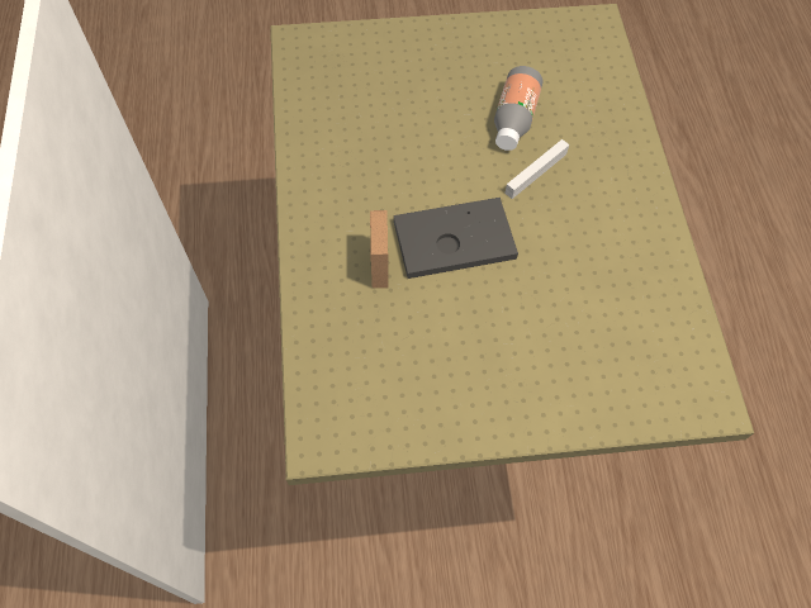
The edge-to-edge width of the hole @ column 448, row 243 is 3.1 cm.
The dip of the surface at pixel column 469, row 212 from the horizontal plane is 0 degrees.
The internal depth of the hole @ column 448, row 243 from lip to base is 0.9 cm.
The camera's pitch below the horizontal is 63 degrees.
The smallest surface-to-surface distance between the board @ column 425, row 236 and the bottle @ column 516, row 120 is 8.1 cm.
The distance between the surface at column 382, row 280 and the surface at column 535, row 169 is 26.6 cm.
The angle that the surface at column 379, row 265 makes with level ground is 90 degrees.
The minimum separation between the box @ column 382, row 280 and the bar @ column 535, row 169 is 17.9 cm.
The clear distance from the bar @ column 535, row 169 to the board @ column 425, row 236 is 1.8 cm.
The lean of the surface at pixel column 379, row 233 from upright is 90 degrees.
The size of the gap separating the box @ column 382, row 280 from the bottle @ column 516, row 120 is 21.3 cm.
